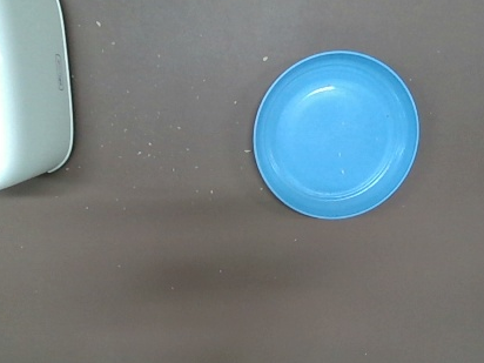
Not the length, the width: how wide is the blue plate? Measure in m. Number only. 0.196
